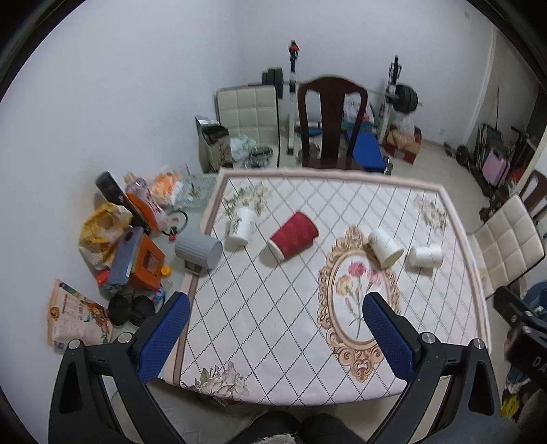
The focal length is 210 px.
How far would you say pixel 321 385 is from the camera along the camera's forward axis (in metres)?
0.346

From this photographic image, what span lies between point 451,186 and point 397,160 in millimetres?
727

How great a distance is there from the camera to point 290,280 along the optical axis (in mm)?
493

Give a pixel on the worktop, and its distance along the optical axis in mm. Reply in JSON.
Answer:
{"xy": [273, 334], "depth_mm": 419}

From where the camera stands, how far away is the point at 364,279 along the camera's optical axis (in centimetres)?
48.0

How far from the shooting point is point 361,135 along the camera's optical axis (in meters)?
1.715

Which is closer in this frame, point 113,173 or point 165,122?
point 113,173

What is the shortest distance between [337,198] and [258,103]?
921mm

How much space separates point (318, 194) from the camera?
2.123ft

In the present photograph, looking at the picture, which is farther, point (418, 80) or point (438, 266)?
point (418, 80)

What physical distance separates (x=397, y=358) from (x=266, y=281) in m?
0.435

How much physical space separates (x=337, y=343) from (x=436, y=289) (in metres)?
0.325

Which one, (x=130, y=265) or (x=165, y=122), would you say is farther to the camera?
(x=165, y=122)

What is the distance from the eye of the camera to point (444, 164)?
193.4 centimetres

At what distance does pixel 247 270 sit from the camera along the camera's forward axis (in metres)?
0.513

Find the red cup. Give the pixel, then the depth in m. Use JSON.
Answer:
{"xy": [293, 236], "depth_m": 0.489}

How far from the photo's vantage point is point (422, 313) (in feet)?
1.345

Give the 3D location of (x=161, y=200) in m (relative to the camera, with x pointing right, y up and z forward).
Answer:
(-0.382, 0.103, 0.626)

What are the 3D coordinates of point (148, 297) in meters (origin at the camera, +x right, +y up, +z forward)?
(-0.333, -0.177, 0.460)
